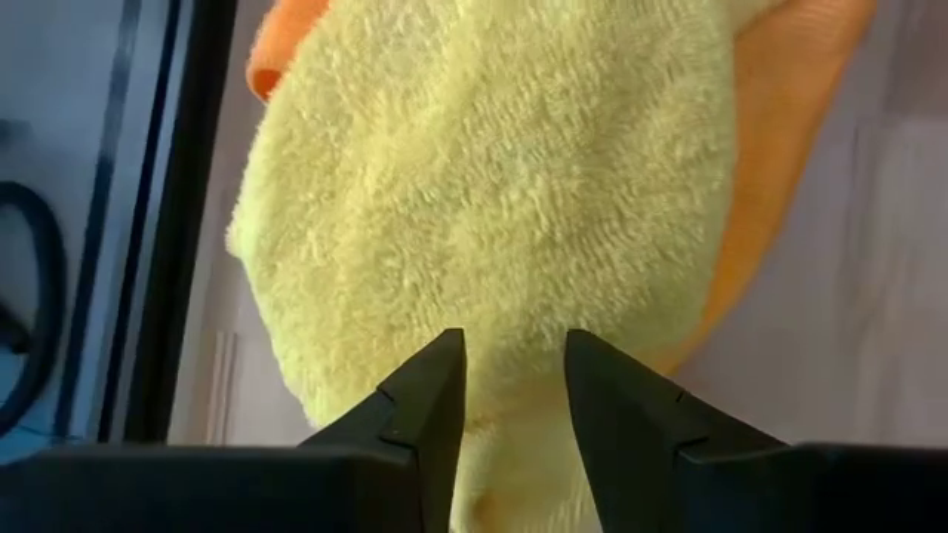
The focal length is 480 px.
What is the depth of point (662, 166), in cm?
10.9
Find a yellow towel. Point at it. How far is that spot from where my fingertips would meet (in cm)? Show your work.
Where the fingertips would meet: pixel (521, 354), depth ~ 11.0 cm
Yellow towel: pixel (485, 193), depth ~ 11.5 cm
Ahead = object depth - fingertip depth = 11.5 - 11.0 = 0.5 cm
Right of the fingertips ~ -0.8 cm
Down from the fingertips ~ -3.8 cm
Distance = sqrt(ahead**2 + right**2 + down**2) = sqrt(0.5**2 + (-0.8)**2 + (-3.8)**2) = 3.9 cm
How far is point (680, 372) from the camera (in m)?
0.143
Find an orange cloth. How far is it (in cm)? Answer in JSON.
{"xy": [794, 46], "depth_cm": 12.1}
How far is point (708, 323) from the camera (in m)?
0.132
